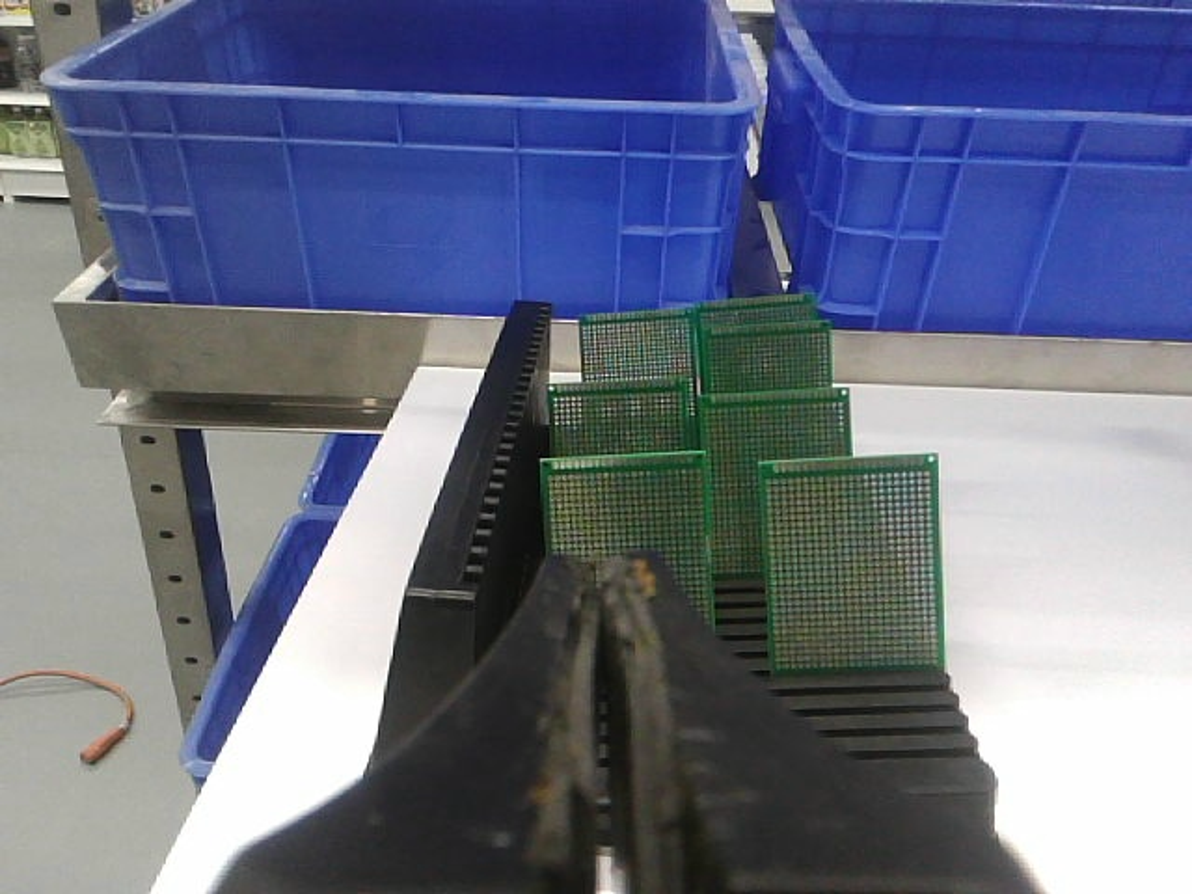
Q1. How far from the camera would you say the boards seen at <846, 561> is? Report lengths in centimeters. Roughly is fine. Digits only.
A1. 32

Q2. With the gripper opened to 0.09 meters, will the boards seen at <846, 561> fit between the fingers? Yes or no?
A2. yes

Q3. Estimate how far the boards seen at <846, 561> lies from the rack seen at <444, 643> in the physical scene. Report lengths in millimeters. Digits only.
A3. 144

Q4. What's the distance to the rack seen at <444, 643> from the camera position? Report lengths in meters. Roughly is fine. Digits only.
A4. 0.26

